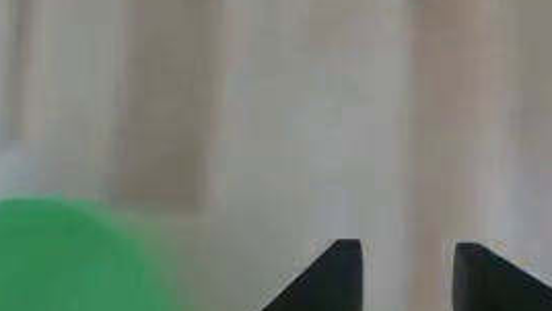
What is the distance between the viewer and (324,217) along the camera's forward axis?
0.978 ft

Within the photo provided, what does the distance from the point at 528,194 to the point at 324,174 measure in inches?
3.61

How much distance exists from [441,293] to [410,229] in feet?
0.101

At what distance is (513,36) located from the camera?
0.302 metres

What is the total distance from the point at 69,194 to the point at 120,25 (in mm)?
82

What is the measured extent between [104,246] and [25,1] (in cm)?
12.6

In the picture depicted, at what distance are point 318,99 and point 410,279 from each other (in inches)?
3.58

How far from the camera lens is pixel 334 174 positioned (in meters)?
0.301

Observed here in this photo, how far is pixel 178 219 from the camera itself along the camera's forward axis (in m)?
0.306

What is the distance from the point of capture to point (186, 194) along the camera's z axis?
30.7 cm

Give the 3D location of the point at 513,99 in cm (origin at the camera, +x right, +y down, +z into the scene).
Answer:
(10.9, -2.5, 29.7)

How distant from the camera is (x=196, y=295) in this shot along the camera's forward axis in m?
0.299

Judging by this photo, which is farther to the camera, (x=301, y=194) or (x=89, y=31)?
(x=89, y=31)

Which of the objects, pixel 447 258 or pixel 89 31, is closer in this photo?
pixel 447 258

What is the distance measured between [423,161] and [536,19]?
0.284 feet

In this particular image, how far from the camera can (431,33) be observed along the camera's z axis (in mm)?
307

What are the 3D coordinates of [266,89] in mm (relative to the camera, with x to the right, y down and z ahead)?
(-4, -30, 311)

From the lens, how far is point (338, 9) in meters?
0.314

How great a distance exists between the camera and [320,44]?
0.312m

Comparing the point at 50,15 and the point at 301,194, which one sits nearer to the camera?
the point at 301,194

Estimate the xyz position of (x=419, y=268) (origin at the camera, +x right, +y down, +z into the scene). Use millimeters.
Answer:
(63, 50, 289)
